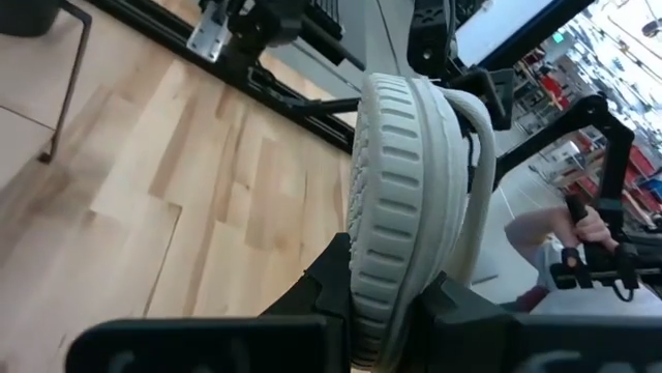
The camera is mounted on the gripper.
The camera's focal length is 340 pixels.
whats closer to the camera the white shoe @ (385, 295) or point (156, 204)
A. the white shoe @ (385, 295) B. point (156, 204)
A. the white shoe @ (385, 295)
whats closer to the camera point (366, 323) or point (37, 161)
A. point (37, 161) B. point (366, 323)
B. point (366, 323)
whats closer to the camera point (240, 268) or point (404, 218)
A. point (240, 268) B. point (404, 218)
B. point (404, 218)
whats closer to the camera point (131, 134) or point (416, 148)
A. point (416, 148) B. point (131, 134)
A. point (416, 148)
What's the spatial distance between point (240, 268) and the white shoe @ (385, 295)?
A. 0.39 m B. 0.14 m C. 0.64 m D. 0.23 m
A. 0.39 m
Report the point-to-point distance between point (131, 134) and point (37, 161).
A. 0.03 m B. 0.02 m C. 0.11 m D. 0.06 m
C. 0.11 m
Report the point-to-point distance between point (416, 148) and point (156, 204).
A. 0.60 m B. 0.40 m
B. 0.40 m
